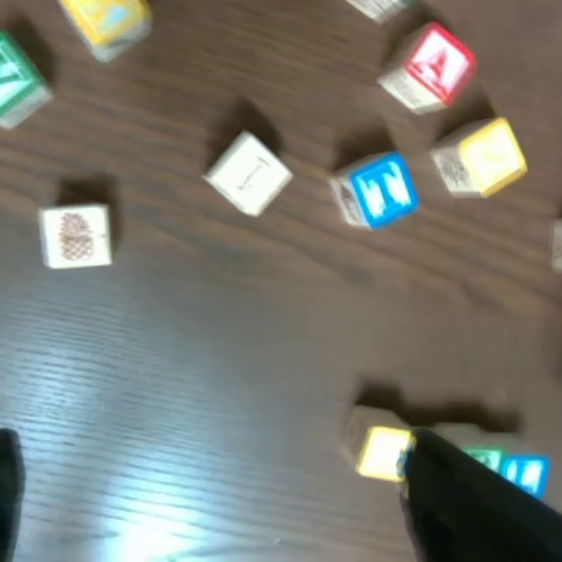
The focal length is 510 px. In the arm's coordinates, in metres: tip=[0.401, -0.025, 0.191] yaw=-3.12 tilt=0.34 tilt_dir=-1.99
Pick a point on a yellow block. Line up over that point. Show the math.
Yellow block: at (494, 161)
Going straight down, the gripper lands at: (154, 289)
Error right in the image: about 0.181 m
Error up in the image: about 0.072 m
Image right, in the arm's axes = (cos(yaw), sin(yaw)) = (cos(-3.12), sin(-3.12)) = (-1.000, -0.022)
Image up, in the arm's axes = (-sin(yaw), cos(yaw)) = (0.022, -1.000)
Move = error right * image right + error up * image up = 0.181 * (-1.000, -0.022) + 0.072 * (0.022, -1.000) = (-0.179, -0.076) m
New position = tip + move = (0.401, -0.025) + (-0.179, -0.076) = (0.222, -0.101) m
Length of the move = sqrt((-0.179)^2 + (-0.076)^2) = 0.194 m
Lined up before the move (within 0.02 m)? 0.194 >= 0.02, so no
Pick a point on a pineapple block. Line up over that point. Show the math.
Pineapple block: at (74, 225)
Going straight down, the gripper lands at: (154, 289)
Error right in the image: about -0.040 m
Error up in the image: about 0.038 m
Image right, in the arm's axes = (cos(yaw), sin(yaw)) = (cos(-3.12), sin(-3.12)) = (-1.000, -0.022)
Image up, in the arm's axes = (-sin(yaw), cos(yaw)) = (0.022, -1.000)
Move = error right * image right + error up * image up = -0.040 * (-1.000, -0.022) + 0.038 * (0.022, -1.000) = (0.041, -0.037) m
New position = tip + move = (0.401, -0.025) + (0.041, -0.037) = (0.442, -0.062) m
Length of the move = sqrt(0.041^2 + (-0.037)^2) = 0.055 m
Lined up before the move (within 0.02 m)? 0.055 >= 0.02, so no
